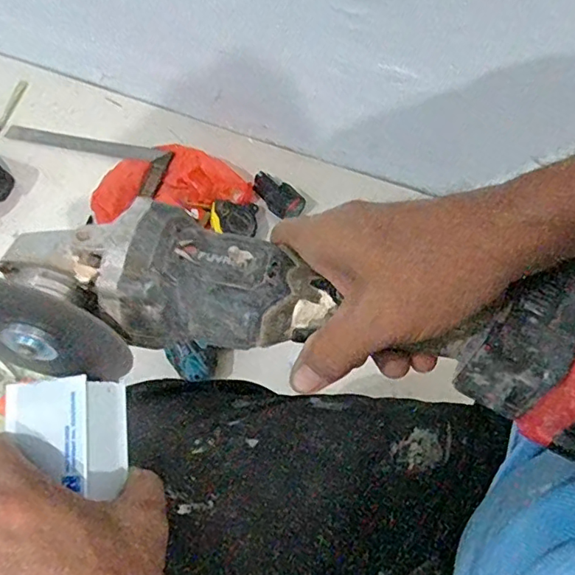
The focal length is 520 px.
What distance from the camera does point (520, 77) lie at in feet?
1.882

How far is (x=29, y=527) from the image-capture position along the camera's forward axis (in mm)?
230

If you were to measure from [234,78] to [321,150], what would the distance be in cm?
18.2

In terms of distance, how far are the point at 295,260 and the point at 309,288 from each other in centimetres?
1.9

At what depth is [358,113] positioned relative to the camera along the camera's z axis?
73.2cm

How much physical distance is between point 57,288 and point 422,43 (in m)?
0.489

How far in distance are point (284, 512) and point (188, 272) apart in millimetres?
212

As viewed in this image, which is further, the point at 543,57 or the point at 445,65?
the point at 445,65

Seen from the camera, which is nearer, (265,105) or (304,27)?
(304,27)

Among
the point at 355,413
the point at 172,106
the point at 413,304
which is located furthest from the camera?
the point at 172,106

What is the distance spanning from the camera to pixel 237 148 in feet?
2.917

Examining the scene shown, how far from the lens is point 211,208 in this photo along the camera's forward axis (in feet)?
2.660

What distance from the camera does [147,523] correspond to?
0.266m

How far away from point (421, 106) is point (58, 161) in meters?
0.605

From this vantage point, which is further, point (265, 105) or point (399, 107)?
point (265, 105)

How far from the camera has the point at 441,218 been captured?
0.238 metres

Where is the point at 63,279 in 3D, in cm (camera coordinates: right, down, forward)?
(-11.5, -0.4, 26.9)

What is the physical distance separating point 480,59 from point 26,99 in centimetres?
75.7

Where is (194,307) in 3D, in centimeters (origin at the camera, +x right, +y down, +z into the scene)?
(-4.8, 1.0, 26.8)

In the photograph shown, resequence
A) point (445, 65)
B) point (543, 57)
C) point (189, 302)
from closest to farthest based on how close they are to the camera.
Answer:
point (189, 302)
point (543, 57)
point (445, 65)

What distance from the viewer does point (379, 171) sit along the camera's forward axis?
2.777 ft

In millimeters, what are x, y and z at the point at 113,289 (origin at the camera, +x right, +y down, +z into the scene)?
(-86, 1, 256)

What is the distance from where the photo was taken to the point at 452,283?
0.232m
